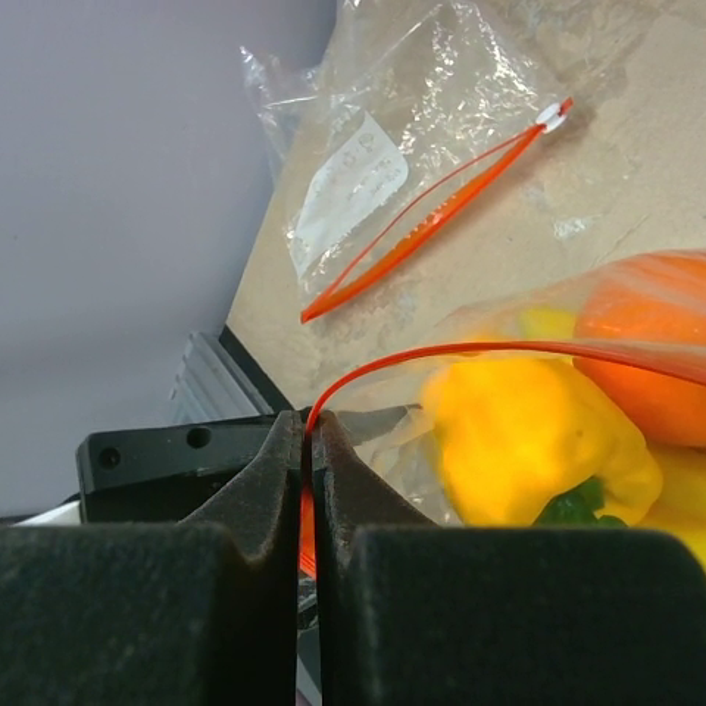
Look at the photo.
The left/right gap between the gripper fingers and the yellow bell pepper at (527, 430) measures 7 cm right.
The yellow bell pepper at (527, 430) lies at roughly 18 cm from the camera.
